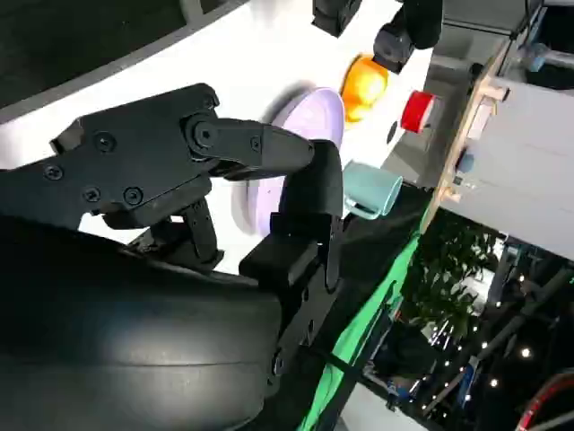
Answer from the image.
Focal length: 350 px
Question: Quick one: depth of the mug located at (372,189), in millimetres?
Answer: 611 mm.

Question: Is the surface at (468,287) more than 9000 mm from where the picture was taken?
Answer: No.

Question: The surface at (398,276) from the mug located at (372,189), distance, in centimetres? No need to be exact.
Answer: 80 cm.

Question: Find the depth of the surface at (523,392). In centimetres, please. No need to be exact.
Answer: 444 cm.

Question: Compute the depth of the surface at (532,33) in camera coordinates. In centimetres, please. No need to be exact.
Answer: 218 cm.

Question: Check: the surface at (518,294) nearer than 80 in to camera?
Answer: No.

